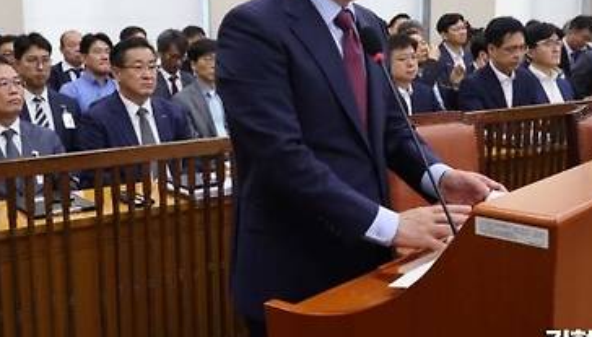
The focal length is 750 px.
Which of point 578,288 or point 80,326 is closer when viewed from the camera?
point 578,288

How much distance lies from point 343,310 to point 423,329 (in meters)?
0.15

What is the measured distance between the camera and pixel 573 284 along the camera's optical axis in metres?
0.74

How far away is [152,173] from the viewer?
7.61ft

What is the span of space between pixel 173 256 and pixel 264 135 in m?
1.31

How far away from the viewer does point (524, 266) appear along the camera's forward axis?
0.73m

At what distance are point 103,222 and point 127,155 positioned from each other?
219mm

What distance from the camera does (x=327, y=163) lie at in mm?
1234

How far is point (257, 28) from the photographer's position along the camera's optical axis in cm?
118

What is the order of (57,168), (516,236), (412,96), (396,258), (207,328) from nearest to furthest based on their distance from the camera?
(516,236), (396,258), (57,168), (207,328), (412,96)

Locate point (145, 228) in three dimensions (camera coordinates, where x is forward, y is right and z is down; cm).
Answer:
(230, -46, 18)

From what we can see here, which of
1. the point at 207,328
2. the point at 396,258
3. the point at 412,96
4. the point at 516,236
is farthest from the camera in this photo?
the point at 412,96

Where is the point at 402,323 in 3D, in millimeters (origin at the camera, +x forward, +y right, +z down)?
(890, 123, 178)

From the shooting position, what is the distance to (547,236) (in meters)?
0.70

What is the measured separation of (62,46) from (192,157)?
142 inches

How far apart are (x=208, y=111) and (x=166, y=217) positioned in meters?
1.56

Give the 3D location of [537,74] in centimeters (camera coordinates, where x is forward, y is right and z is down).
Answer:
(442, 140, -55)

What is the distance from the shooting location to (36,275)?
216 cm

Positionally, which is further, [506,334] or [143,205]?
[143,205]

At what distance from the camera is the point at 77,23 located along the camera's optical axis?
228 inches

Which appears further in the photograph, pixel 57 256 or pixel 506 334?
pixel 57 256

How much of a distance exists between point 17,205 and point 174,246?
0.50 m

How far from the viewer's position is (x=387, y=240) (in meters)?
1.14
